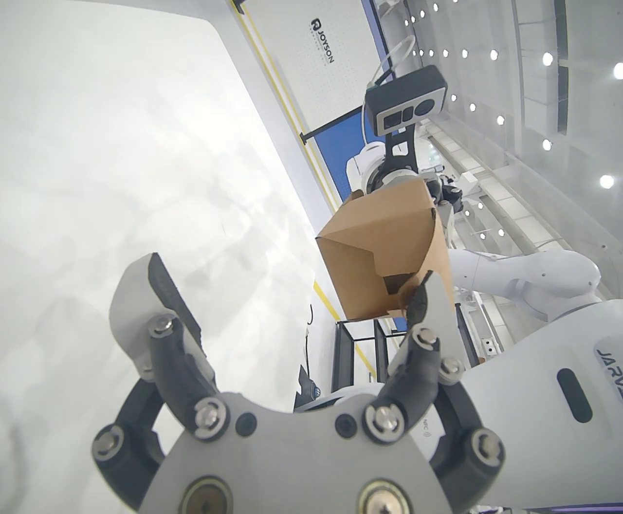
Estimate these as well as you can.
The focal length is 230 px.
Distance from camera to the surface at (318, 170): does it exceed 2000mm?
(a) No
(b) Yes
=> (b)
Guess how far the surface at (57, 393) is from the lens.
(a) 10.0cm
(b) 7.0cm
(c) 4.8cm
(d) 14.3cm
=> (d)
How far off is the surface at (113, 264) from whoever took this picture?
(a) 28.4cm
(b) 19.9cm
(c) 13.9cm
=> (b)
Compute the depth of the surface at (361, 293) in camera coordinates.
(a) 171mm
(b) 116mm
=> (a)
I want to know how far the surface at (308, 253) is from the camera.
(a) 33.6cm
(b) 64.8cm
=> (b)
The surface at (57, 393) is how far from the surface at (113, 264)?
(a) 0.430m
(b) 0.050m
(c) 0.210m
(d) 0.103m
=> (d)
